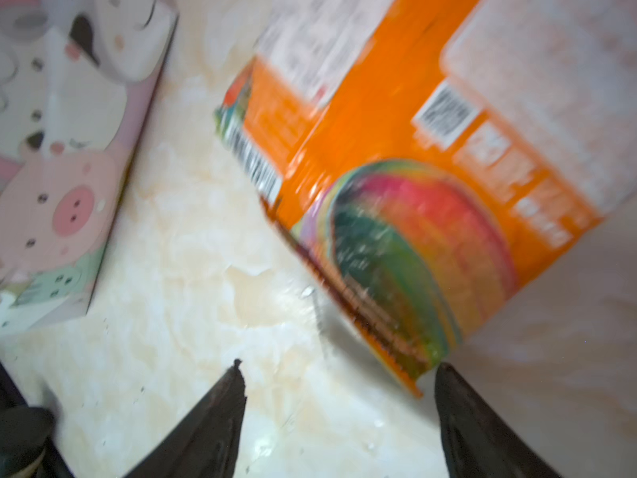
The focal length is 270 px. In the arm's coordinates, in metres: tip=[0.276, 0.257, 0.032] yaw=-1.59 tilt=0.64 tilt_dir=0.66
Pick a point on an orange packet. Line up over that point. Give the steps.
Orange packet: pixel (360, 124)
Going straight down, the gripper lands at: (355, 355)
Gap right in the image ≈ 0.014 m
Gap up in the image ≈ 0.078 m
Image right, in the arm's axes = (cos(yaw), sin(yaw)) = (cos(-1.59), sin(-1.59)) = (-0.019, -1.000)
Image up, in the arm's axes = (-sin(yaw), cos(yaw)) = (1.000, -0.019)
Move = gap right × image right + gap up × image up = 0.014 × (-0.019, -1.000) + 0.078 × (1.000, -0.019) = (0.078, -0.015) m
Target = tip + move = (0.276, 0.257) + (0.078, -0.015) = (0.354, 0.242) m
Distance to move = √(0.078² + (-0.015)²) = 0.079 m
Lined up to begin with (within 0.02 m)? 0.079 ≥ 0.02, so no
